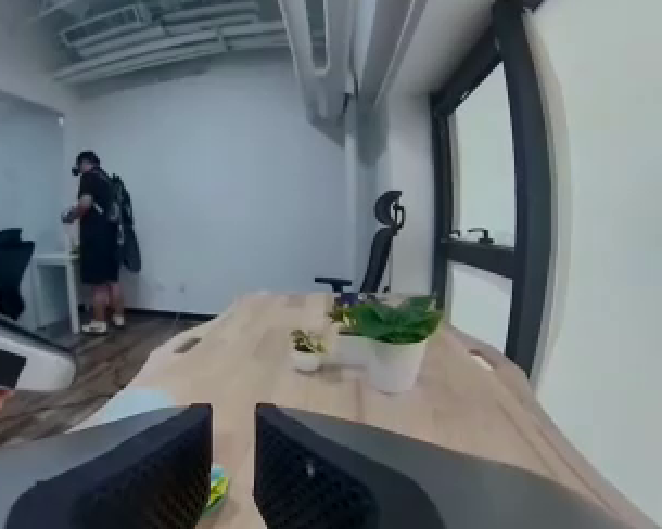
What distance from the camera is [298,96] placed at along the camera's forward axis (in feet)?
9.48

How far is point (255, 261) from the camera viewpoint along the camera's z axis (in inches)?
119.97

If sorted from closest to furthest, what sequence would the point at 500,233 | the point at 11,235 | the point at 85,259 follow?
the point at 500,233
the point at 11,235
the point at 85,259

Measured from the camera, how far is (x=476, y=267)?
155.6 centimetres

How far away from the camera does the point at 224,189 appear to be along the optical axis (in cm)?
297.2

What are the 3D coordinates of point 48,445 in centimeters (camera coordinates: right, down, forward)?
(-6.3, 4.6, 5.3)

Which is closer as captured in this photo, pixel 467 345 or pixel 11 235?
pixel 467 345

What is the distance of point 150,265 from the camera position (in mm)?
3070

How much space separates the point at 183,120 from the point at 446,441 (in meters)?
3.39

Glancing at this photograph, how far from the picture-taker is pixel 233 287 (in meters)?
3.09

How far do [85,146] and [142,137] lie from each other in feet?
2.62

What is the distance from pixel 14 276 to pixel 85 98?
239.5 cm

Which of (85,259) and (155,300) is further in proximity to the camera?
(155,300)

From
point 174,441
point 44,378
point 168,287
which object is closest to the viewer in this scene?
point 174,441

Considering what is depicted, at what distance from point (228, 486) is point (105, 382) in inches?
79.74

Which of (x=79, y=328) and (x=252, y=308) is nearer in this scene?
(x=252, y=308)

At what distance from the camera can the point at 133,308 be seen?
313.4cm

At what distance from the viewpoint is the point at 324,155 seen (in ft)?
9.69

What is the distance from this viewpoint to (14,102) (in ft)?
6.52

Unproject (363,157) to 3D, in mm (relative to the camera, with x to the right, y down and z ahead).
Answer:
(284, -856, 2634)

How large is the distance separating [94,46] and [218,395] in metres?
3.63

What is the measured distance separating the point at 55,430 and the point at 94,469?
1927mm

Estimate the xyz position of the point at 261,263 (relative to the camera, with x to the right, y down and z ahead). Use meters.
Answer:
(-0.644, -0.008, 3.051)
